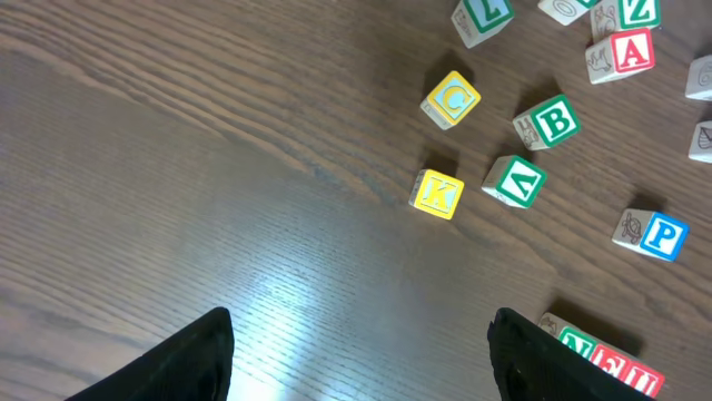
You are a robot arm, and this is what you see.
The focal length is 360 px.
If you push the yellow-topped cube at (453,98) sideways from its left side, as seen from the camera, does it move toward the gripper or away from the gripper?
away from the gripper
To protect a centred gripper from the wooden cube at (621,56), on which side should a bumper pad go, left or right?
right
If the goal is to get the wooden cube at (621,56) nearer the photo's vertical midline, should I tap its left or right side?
right
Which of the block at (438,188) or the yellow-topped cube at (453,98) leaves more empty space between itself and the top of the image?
the block
